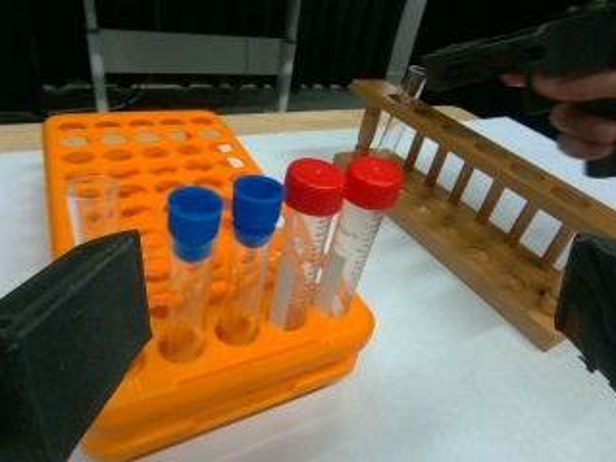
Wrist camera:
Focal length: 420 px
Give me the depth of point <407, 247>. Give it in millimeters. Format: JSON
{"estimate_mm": 323}
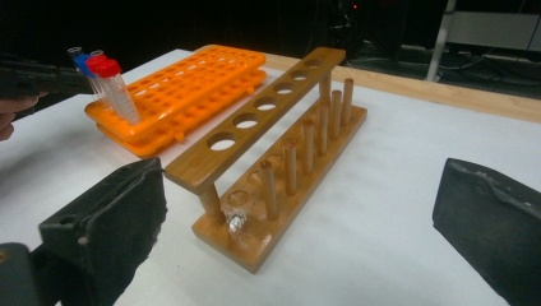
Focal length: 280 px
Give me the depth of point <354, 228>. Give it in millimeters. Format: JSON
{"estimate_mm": 236}
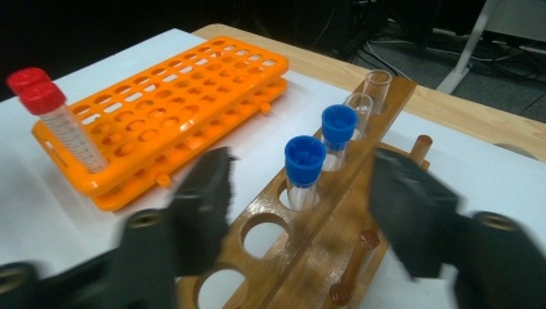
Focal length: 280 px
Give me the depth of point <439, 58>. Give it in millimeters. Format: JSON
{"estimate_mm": 1629}
